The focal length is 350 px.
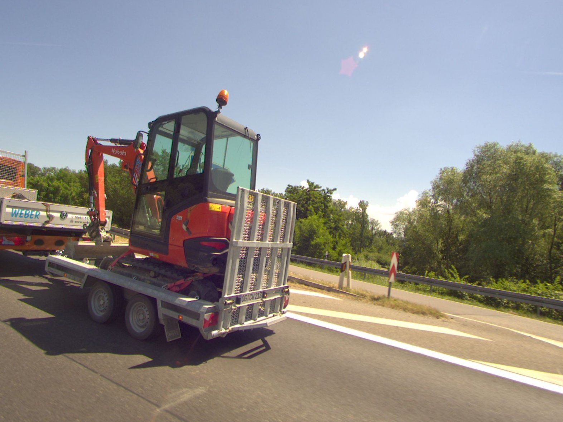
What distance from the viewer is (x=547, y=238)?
103 feet

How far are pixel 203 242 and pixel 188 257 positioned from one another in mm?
265

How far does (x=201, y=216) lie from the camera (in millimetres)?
4119

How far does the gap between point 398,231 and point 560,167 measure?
1394 cm

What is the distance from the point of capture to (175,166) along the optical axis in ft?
17.1

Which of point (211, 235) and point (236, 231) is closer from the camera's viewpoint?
point (236, 231)

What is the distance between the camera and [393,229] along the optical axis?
36498mm

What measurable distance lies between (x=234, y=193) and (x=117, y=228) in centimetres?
341

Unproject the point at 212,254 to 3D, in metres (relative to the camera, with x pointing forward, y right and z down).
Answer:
(3.89, -0.78, 0.47)

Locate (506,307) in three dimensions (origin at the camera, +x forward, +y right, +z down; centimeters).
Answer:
(1511, 926, 386)

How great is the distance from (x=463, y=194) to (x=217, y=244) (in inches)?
1435

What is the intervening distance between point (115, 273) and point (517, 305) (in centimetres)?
1590

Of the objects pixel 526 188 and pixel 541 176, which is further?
pixel 526 188

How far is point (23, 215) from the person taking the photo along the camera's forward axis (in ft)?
17.1

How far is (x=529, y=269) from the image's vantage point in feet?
107

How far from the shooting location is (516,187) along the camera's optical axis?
30985 mm

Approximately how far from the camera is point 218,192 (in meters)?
3.96

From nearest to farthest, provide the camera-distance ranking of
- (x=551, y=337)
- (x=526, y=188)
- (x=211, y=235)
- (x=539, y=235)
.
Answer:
1. (x=211, y=235)
2. (x=551, y=337)
3. (x=526, y=188)
4. (x=539, y=235)

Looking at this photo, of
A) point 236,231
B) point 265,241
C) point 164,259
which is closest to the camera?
point 265,241

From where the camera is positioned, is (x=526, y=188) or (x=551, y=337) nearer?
(x=551, y=337)

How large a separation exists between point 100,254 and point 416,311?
22.4 feet

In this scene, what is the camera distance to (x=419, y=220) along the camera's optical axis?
35627 mm

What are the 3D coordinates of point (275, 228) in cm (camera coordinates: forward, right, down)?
(353, -7, 17)
